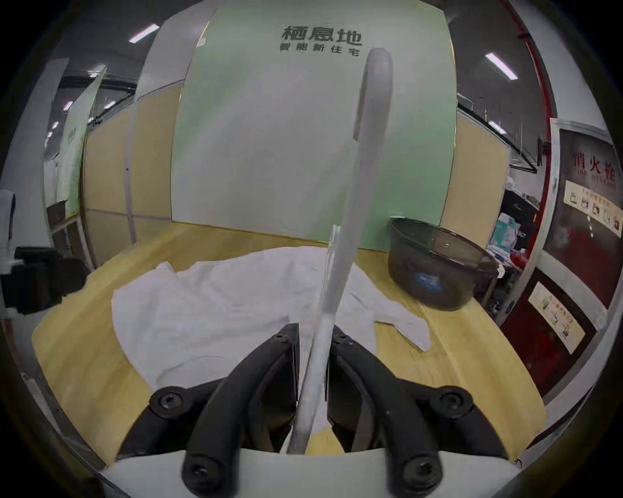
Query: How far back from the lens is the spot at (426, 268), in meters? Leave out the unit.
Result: 0.365
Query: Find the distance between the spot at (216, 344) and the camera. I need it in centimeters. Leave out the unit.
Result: 24.2
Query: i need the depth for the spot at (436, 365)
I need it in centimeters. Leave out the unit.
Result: 24.1
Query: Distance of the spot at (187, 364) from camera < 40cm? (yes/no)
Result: Yes.
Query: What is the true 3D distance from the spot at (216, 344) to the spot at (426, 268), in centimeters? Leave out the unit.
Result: 44.3
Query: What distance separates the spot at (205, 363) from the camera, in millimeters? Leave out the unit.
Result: 207
